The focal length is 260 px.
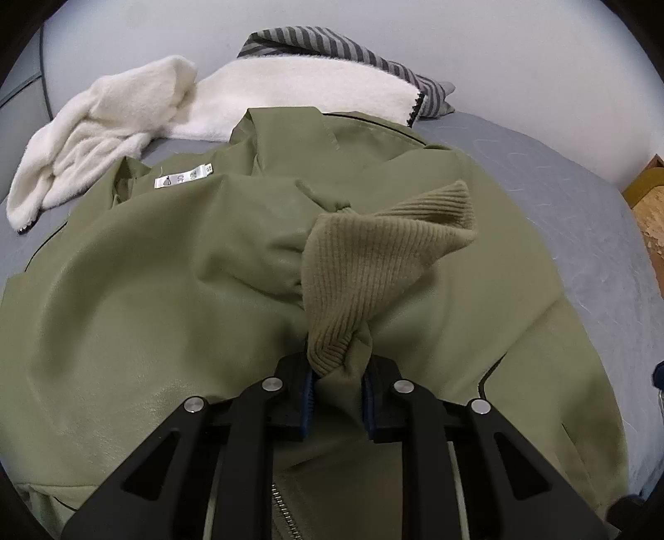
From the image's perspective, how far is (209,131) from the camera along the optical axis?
272 millimetres

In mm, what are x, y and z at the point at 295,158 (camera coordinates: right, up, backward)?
(-32, 99, -201)

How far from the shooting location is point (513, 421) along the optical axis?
0.114 meters

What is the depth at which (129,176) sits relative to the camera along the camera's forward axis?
187 mm

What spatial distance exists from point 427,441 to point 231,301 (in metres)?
0.093

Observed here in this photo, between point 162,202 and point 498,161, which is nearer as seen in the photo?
point 162,202

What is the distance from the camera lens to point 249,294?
0.108 metres

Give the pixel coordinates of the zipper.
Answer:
(286, 515)

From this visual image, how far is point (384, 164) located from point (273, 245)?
138 millimetres

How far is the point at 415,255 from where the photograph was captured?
0.074m

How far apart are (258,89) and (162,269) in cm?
29.4

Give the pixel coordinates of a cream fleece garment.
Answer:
(104, 137)

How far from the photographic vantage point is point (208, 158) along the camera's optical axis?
22.2 cm

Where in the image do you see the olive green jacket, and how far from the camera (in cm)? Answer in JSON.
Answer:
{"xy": [166, 312], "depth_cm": 9.5}

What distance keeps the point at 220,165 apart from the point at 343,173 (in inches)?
4.67

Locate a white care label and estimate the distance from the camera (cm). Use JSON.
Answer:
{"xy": [184, 177], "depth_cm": 20.3}

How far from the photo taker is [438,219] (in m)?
0.083

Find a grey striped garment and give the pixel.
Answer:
[332,46]

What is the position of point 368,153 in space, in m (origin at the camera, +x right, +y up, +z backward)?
(0.035, 0.120, -0.232)

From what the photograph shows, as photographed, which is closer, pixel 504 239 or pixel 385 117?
pixel 504 239

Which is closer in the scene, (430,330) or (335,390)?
(335,390)

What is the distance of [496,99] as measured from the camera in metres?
0.401
